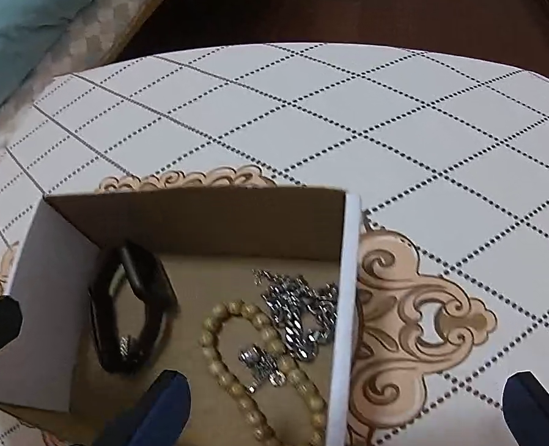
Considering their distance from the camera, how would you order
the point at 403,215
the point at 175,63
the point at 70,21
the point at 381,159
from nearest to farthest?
the point at 403,215 < the point at 381,159 < the point at 175,63 < the point at 70,21

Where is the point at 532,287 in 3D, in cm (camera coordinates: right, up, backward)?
(15.1, -3.5, -18.3)

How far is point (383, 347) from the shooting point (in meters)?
0.186

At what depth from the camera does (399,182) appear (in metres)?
0.232

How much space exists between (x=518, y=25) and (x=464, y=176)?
1257mm

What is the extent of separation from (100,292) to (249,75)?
0.209 m

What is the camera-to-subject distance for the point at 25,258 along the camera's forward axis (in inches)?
6.96

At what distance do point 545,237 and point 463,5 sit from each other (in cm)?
129.5

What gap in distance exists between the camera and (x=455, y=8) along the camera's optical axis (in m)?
1.071

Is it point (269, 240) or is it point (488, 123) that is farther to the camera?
point (488, 123)

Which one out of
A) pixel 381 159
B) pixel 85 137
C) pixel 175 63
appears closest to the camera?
pixel 381 159

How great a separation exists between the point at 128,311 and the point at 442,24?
1.244 metres

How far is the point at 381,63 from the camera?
11.53 inches

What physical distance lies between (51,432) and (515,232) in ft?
0.917

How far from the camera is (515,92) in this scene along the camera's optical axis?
25.9cm

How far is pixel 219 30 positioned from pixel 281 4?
23.8 cm

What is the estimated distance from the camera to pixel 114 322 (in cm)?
21.7

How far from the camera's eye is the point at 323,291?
20.0cm

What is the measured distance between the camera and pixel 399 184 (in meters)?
0.232

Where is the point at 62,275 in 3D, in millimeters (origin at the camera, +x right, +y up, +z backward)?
(-134, -28, -207)

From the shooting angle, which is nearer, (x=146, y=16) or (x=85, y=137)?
(x=85, y=137)

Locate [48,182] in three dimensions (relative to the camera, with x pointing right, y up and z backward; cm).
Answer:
(-20.8, 4.1, -29.9)

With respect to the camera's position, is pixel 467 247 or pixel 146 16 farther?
pixel 146 16
